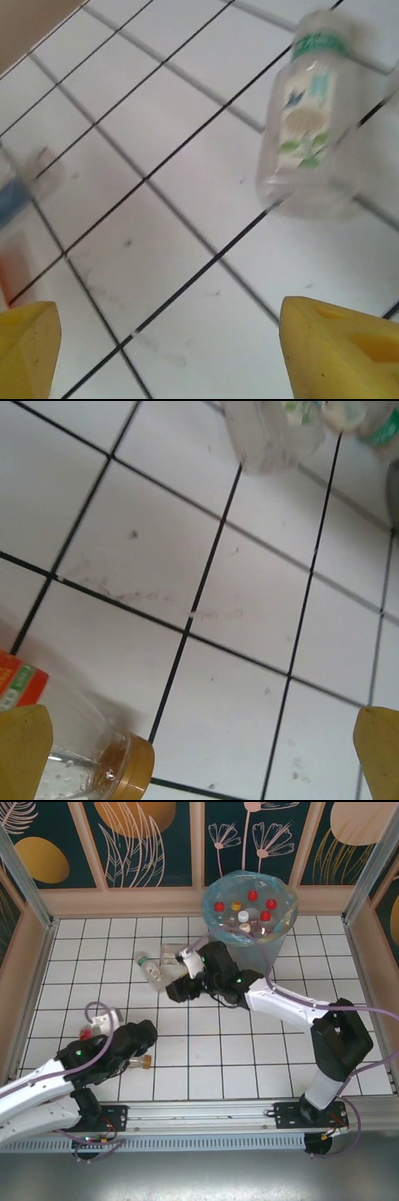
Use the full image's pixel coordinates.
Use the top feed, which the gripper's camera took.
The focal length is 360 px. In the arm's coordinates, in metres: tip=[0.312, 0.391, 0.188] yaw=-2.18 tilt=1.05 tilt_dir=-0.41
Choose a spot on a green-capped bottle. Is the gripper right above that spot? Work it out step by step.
Green-capped bottle: pixel (306, 117)
Going straight down, the gripper lands at: (255, 367)
Error right in the image ≈ 0.062 m
Error up in the image ≈ 0.135 m
Image right, in the arm's axes = (cos(yaw), sin(yaw)) = (cos(-2.18), sin(-2.18)) = (-0.572, -0.820)
Image up, in the arm's axes = (-sin(yaw), cos(yaw)) = (0.820, -0.572)
Move = error right × image right + error up × image up = 0.062 × (-0.572, -0.820) + 0.135 × (0.820, -0.572) = (0.075, -0.128) m
Goal = tip + move = (0.312, 0.391) + (0.075, -0.128) = (0.387, 0.263) m
Distance to move = √(0.075² + (-0.128)²) = 0.148 m
Lined up (within 0.02 m)? 0.148 ≥ 0.02, so no
